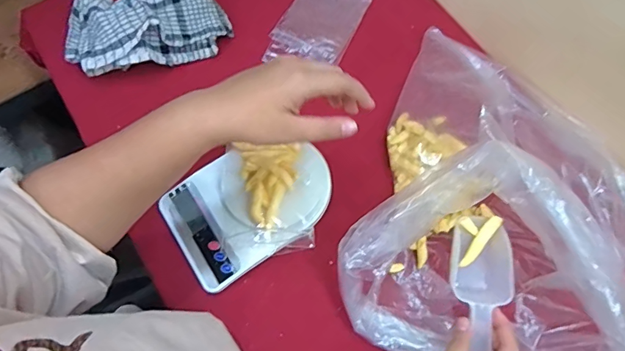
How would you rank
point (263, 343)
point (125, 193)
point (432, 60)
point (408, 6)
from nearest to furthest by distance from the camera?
point (125, 193), point (263, 343), point (432, 60), point (408, 6)

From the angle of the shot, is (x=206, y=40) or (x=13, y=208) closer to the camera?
(x=13, y=208)

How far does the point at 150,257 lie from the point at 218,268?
0.115 meters

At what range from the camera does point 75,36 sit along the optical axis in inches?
22.65

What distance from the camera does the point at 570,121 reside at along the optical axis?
0.512 metres

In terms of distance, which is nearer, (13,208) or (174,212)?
(13,208)

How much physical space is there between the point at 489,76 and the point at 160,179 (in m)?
0.382

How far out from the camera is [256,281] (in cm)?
48.6

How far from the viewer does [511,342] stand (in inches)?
14.83

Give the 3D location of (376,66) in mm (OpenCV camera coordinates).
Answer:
(84, -144, 576)

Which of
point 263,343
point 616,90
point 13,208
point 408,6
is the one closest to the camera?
point 13,208

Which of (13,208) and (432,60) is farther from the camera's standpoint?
(432,60)

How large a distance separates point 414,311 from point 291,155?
8.22 inches

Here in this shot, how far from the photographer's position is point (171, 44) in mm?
575

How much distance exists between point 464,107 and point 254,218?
0.821 ft

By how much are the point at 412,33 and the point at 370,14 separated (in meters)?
0.067

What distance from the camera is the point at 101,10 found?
22.56 inches

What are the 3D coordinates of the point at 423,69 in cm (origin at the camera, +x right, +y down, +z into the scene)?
(13.8, -13.1, 53.8)

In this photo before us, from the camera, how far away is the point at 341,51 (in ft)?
1.938

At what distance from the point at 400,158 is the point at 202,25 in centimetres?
32.1

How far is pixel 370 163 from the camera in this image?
520 mm

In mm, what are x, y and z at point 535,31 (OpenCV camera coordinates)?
(411, -266, 794)

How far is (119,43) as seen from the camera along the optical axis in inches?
21.84
